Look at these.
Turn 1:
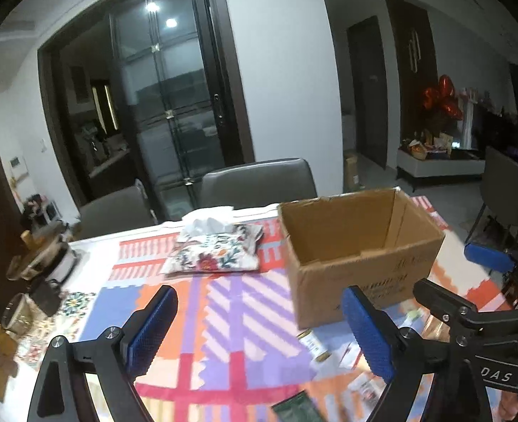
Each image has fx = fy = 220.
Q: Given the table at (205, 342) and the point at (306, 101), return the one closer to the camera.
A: The nearer one is the table at (205, 342).
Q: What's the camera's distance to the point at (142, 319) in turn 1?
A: Somewhere near 0.081 m.
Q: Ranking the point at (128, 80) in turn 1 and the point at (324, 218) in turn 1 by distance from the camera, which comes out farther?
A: It's the point at (128, 80) in turn 1.
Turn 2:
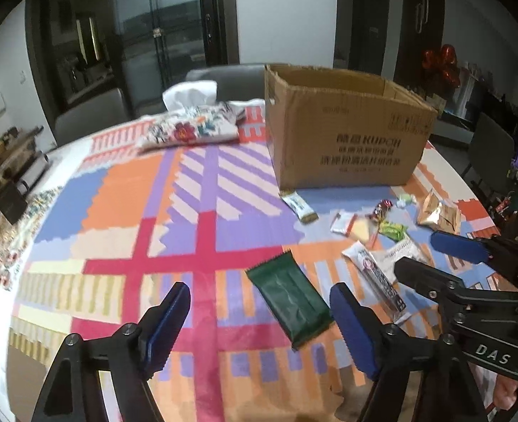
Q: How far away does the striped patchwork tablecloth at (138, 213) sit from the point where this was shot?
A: It's 0.292 m away.
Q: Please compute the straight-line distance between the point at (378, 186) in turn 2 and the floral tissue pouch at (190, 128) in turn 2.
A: 0.350 m
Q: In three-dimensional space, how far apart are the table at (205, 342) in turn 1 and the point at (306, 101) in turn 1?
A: It comes to 1.327 m.
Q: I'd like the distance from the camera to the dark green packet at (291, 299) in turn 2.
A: It's about 0.194 m away.
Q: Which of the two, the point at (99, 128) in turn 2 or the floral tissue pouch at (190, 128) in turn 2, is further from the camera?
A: The point at (99, 128) in turn 2 is deeper.
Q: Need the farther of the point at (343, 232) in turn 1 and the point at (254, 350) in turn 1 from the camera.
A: The farther one is the point at (343, 232) in turn 1.
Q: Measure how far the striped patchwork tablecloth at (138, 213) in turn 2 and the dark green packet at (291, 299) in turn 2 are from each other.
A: Around 0.247 m.
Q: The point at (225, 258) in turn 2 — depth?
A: Roughly 0.238 m from the viewpoint.
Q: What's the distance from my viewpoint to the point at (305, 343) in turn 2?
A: I'd say 0.172 m.
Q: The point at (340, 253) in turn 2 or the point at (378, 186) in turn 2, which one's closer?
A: I'd say the point at (340, 253) in turn 2.
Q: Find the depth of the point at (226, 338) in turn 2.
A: 0.178 m or so.
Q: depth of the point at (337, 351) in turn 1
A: 0.267 m or so.
